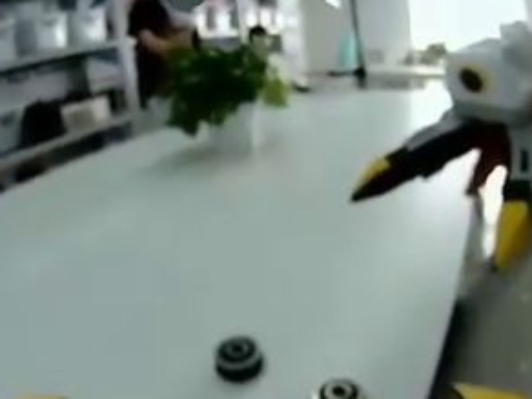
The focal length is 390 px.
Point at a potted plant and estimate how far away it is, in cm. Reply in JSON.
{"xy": [215, 86], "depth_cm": 88.8}
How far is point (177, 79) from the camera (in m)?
0.913
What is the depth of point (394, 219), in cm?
55.5
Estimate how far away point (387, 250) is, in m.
0.482
